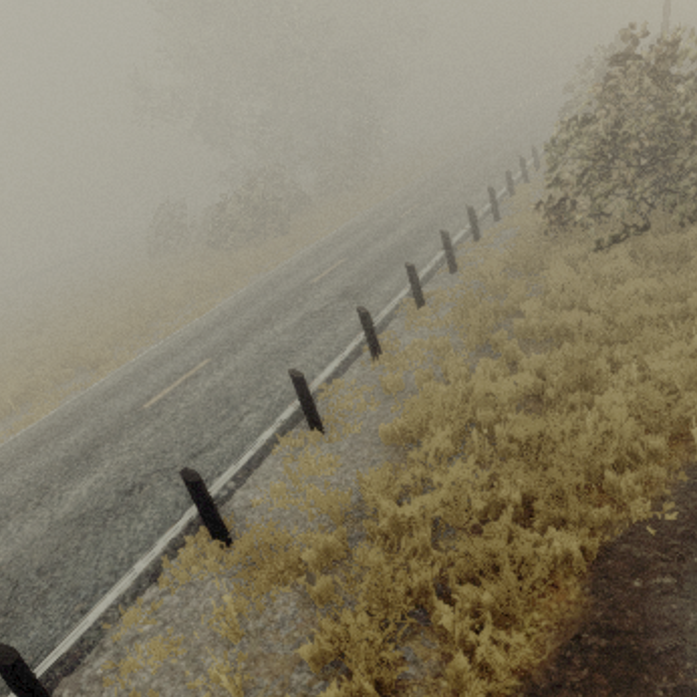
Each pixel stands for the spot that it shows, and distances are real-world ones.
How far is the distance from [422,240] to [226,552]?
1402cm

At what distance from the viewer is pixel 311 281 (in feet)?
61.9

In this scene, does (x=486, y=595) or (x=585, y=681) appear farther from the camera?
(x=486, y=595)

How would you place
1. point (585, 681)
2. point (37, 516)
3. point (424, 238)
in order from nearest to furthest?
point (585, 681) < point (37, 516) < point (424, 238)

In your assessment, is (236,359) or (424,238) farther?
(424,238)

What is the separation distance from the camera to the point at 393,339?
41.1ft

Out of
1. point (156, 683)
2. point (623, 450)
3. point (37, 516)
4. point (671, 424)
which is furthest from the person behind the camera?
point (37, 516)

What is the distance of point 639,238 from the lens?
40.4ft

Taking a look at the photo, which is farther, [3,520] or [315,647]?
[3,520]

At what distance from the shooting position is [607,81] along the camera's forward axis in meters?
13.5

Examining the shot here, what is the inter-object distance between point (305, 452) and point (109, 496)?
2.86 m

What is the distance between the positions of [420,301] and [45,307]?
26310mm

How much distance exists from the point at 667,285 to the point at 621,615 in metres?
6.78

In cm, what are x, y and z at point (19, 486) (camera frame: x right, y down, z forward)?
(-538, 232, 1060)

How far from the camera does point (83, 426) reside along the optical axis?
41.6 feet

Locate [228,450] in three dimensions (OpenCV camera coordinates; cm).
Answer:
(-176, 155, 952)

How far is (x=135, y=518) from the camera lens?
8.30 m

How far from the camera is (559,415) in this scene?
23.9 ft

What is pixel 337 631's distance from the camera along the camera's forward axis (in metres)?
5.00

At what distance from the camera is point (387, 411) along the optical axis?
948cm

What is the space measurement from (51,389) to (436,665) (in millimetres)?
15630
